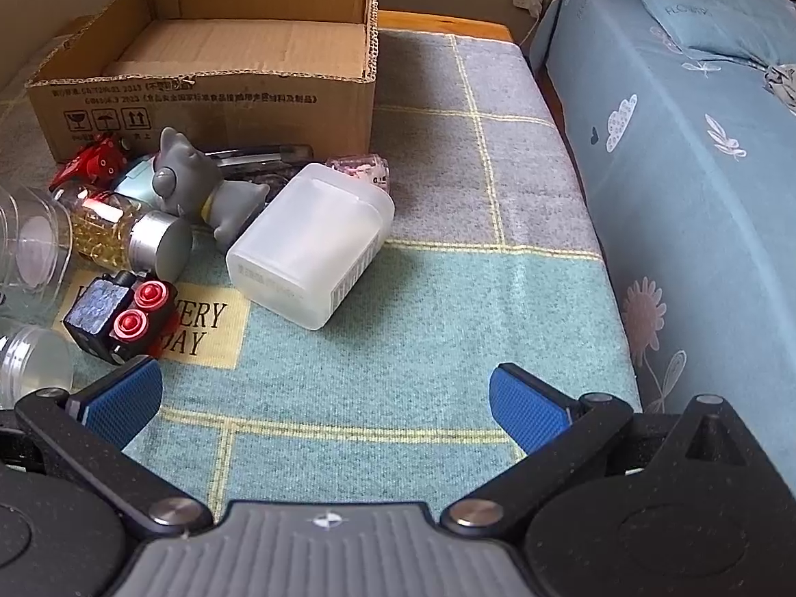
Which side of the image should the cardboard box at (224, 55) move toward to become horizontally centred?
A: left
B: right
B: right
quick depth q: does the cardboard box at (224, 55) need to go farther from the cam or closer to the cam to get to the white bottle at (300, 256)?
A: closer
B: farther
A: closer
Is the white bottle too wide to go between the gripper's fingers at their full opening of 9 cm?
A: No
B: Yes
A: No
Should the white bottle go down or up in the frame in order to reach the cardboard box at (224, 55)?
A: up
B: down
A: up
